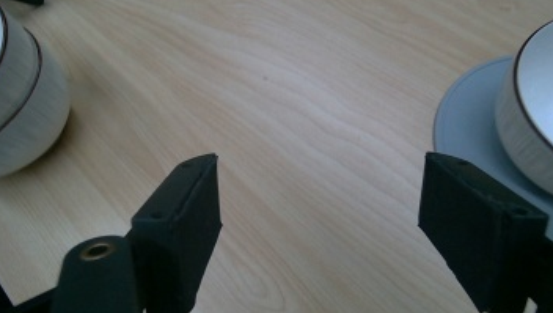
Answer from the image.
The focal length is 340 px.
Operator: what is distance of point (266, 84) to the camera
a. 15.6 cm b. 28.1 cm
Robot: b
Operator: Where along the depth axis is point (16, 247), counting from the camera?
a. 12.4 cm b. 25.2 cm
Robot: b
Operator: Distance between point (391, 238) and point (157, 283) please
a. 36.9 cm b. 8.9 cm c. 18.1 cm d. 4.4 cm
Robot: c
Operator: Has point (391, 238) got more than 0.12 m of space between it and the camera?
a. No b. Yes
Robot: b
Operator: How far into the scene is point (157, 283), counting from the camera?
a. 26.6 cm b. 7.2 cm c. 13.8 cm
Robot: b
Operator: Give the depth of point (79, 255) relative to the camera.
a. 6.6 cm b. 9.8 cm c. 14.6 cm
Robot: a
